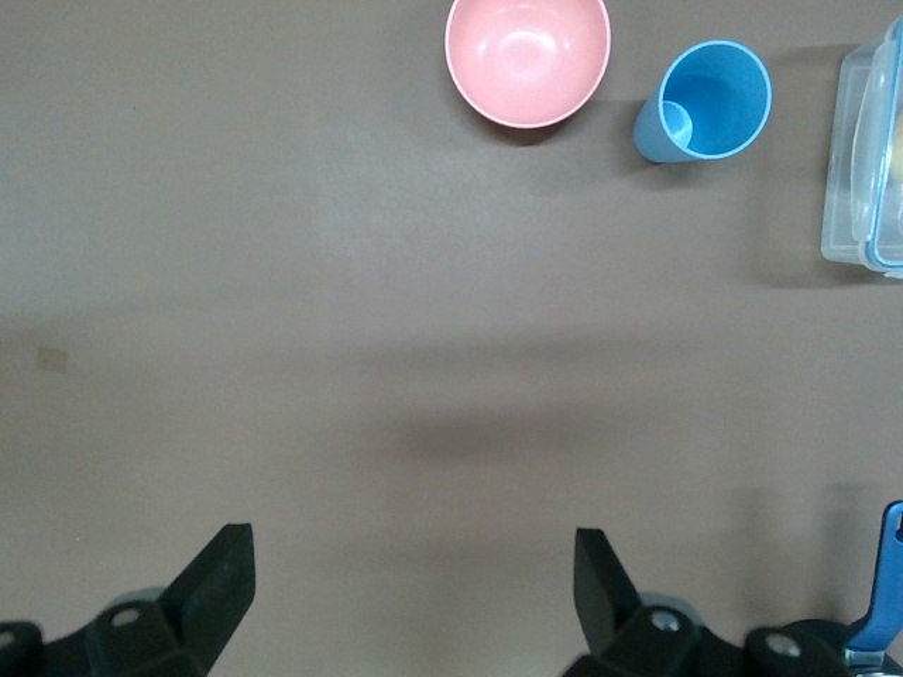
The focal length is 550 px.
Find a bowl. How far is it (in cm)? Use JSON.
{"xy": [528, 59], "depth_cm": 48.5}
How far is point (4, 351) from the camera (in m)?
0.543
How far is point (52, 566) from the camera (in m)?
0.581
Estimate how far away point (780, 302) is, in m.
0.529
